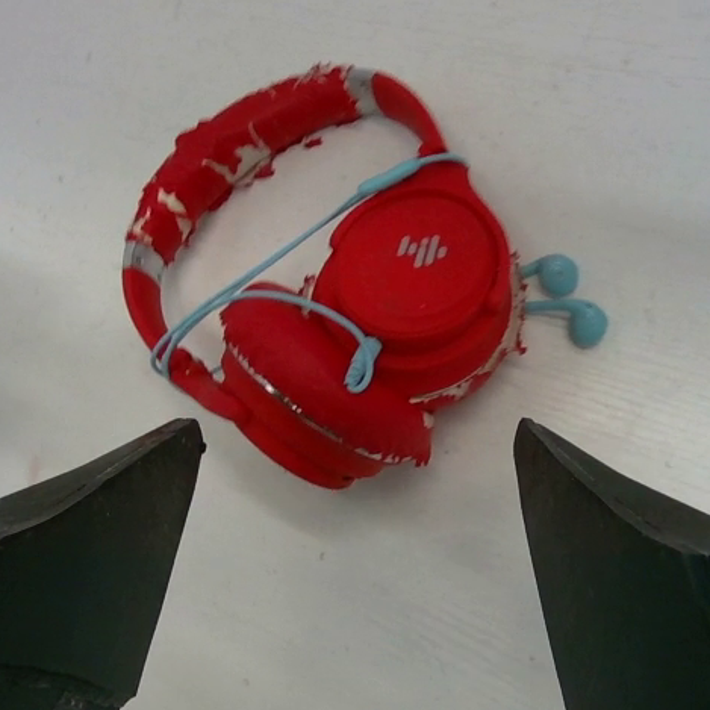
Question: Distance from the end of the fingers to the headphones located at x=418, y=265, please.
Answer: I'd put it at 81mm.

